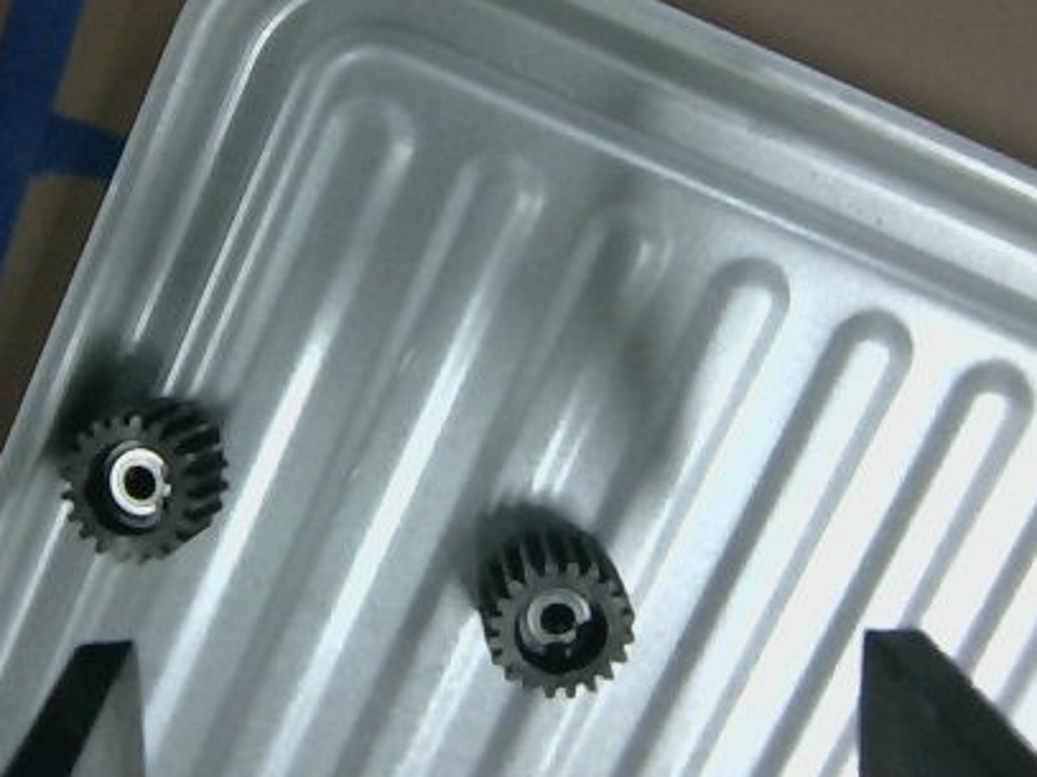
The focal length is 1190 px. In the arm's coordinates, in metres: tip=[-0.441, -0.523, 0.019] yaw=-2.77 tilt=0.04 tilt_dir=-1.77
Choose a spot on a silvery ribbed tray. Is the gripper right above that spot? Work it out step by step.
Silvery ribbed tray: pixel (424, 8)
Going straight down, the gripper lands at: (486, 636)
Gap right in the picture ≈ -0.007 m
Gap up in the picture ≈ 0.089 m
Picture right, in the arm's axes = (cos(yaw), sin(yaw)) = (cos(-2.77), sin(-2.77)) = (-0.932, -0.363)
Picture up, in the arm's axes = (-sin(yaw), cos(yaw)) = (0.363, -0.932)
Move = gap right * picture right + gap up * picture up = -0.007 * (-0.932, -0.363) + 0.089 * (0.363, -0.932) = (0.039, -0.080) m
New position = tip + move = (-0.441, -0.523) + (0.039, -0.080) = (-0.402, -0.603) m
Distance to move = sqrt(0.039^2 + (-0.080)^2) = 0.089 m
Lined up (within 0.02 m)? 0.089 >= 0.02, so no
